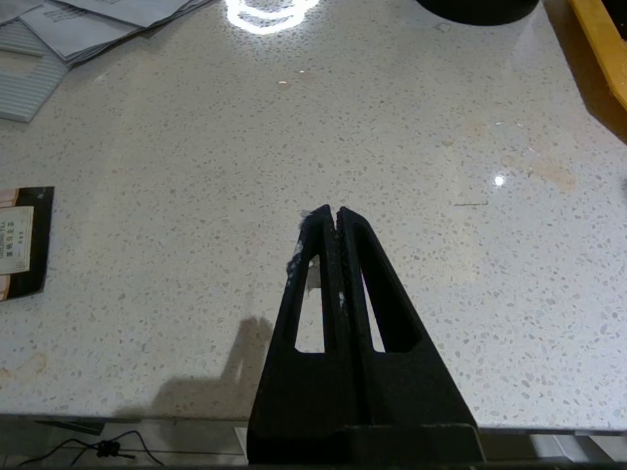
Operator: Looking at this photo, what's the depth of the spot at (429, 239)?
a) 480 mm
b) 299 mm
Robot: b
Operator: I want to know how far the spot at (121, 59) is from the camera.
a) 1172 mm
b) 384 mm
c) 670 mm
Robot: b
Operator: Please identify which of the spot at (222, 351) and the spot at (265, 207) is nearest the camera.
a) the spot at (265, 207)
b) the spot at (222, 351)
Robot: b
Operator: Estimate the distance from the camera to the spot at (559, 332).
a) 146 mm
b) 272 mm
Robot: b
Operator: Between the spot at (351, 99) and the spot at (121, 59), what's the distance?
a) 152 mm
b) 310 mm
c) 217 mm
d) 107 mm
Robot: c
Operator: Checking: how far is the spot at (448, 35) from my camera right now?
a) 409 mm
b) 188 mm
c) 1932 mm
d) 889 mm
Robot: a
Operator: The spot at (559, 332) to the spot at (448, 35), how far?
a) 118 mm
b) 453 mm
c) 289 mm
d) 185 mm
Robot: c
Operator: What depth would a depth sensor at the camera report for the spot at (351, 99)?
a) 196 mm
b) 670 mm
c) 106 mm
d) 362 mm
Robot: d
